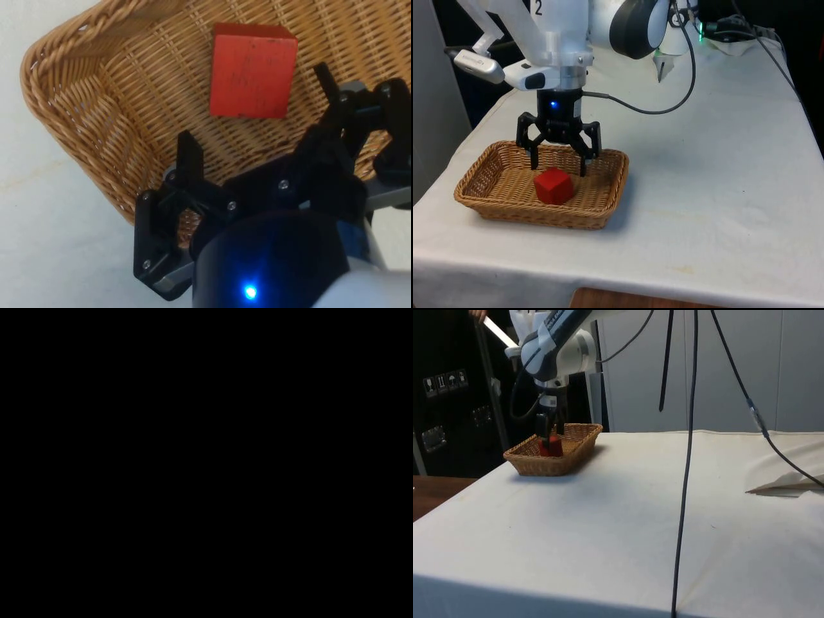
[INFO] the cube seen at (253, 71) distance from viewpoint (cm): 24.4
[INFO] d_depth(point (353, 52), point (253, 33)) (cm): 4.3
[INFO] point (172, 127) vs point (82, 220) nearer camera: point (172, 127)
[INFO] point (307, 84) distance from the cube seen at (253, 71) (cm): 7.1
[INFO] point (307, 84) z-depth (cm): 29.7
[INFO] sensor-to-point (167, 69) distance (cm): 28.9
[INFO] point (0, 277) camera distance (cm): 41.0
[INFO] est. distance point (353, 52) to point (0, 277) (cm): 39.8
